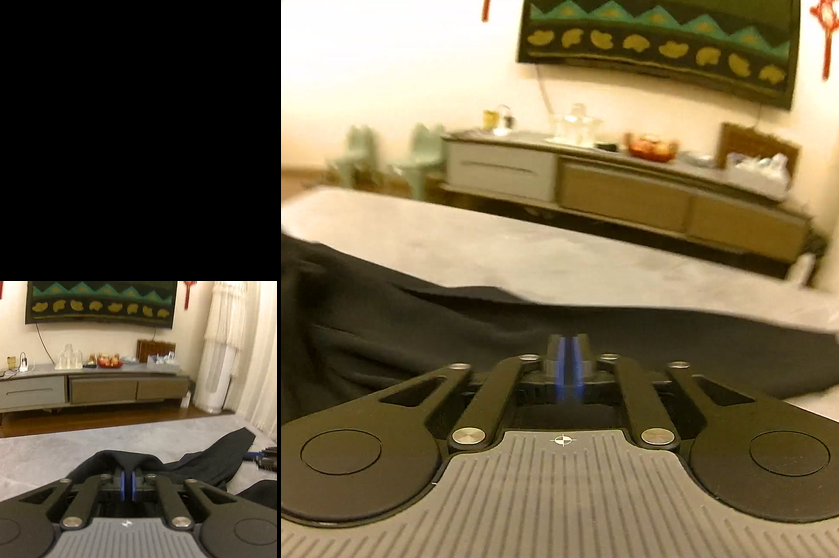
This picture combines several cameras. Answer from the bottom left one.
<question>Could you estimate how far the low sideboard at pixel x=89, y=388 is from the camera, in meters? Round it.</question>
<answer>Somewhere near 1.3 m.</answer>
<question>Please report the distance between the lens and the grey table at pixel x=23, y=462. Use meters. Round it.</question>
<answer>Somewhere near 0.4 m.</answer>
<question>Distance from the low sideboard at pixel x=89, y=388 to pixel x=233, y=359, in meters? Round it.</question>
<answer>It comes to 1.4 m.</answer>
